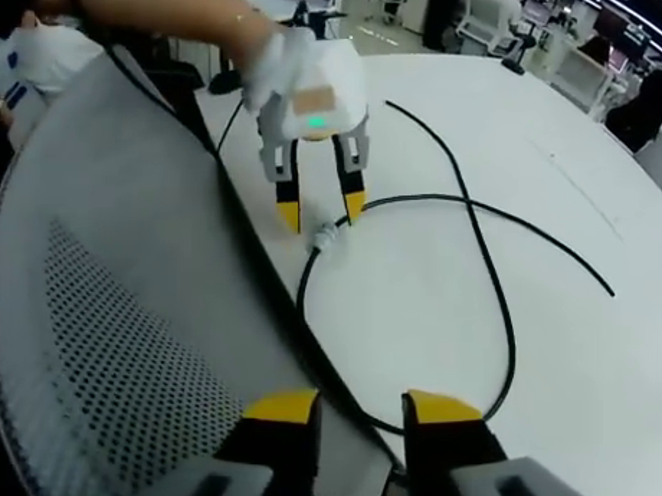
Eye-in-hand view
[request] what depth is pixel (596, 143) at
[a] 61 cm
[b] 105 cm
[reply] a
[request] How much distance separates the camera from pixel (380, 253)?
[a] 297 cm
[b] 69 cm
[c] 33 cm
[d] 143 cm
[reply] c
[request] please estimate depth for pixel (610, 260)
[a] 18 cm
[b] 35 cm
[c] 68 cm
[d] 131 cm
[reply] b
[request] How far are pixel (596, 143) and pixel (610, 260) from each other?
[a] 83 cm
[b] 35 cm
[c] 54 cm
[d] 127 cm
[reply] c
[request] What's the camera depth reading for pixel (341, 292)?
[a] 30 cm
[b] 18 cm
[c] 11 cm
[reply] a
